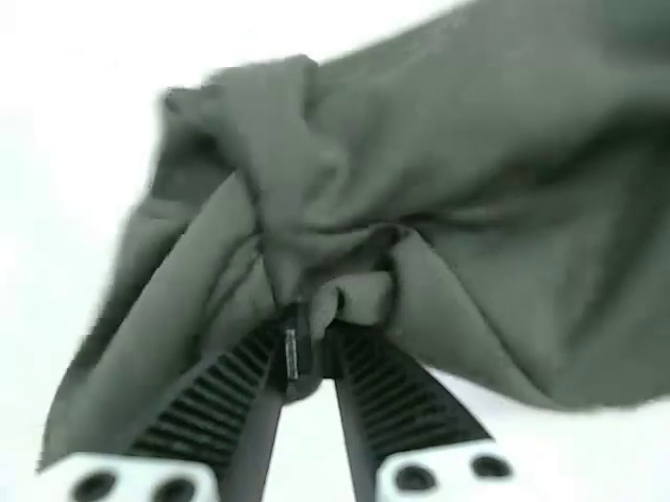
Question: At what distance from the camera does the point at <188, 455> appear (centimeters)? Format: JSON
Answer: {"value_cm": 8.1}

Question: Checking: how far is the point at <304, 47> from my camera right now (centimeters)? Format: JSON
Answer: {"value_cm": 13.2}

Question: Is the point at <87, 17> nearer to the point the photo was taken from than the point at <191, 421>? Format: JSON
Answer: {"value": false}

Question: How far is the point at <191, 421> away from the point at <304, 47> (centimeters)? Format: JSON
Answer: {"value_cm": 10.0}

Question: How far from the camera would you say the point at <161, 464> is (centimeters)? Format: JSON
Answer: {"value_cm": 7.4}

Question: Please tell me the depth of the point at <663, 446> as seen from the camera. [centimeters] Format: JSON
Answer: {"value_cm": 15.0}

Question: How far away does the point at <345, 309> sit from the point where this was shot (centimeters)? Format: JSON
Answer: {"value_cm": 12.9}

